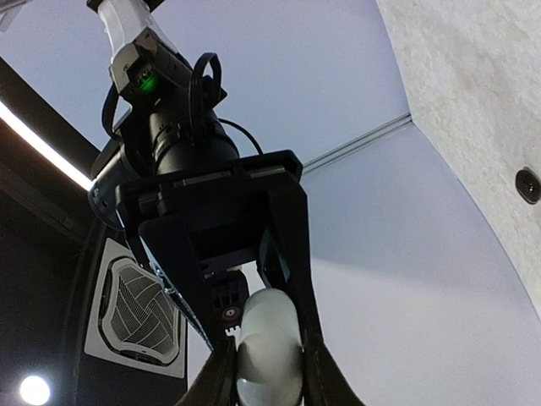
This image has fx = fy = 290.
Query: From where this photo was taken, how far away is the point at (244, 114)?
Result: The depth is 84.3 centimeters.
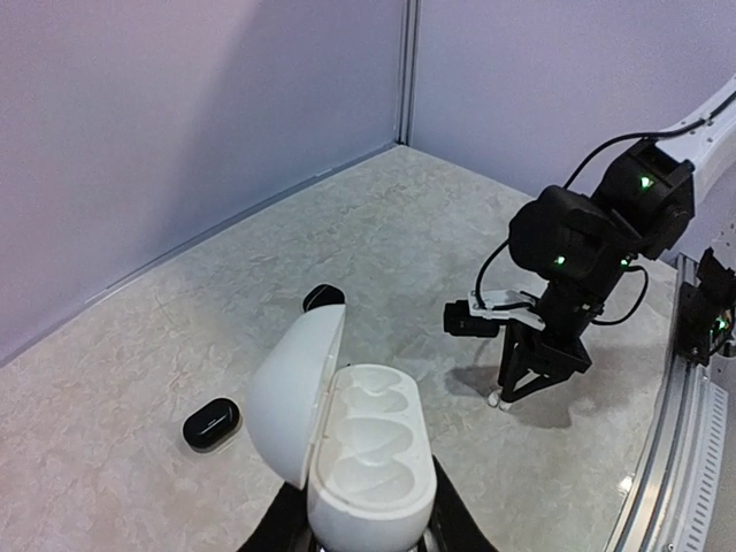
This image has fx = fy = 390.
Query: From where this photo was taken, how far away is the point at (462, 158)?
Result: The depth is 90.8 centimeters.
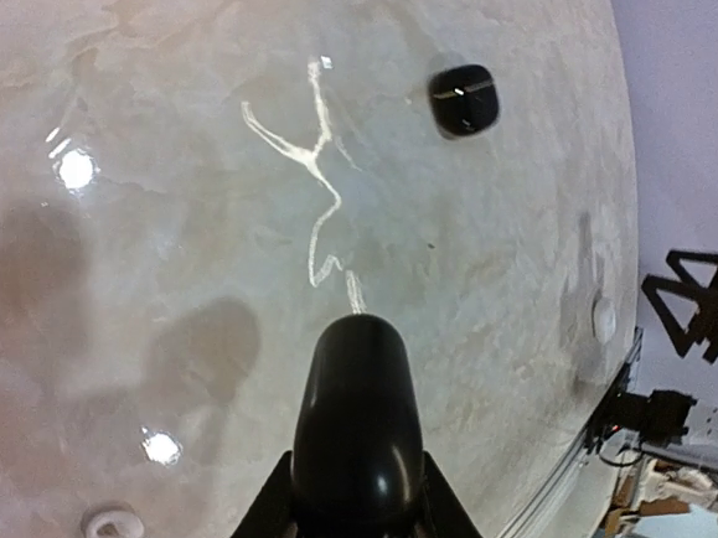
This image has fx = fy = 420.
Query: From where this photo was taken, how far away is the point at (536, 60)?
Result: The depth is 33.2 centimeters.
